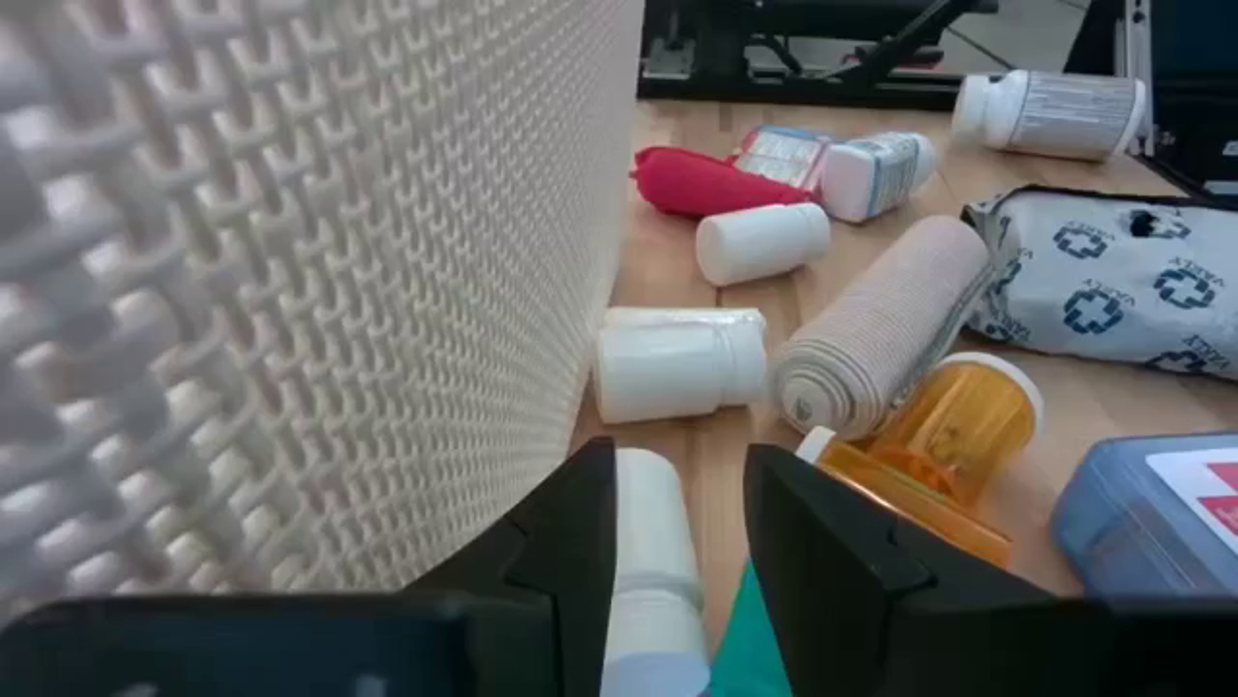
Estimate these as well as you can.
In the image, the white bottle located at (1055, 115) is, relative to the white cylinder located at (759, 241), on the right.
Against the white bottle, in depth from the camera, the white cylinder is closer.
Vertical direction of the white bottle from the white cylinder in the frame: up
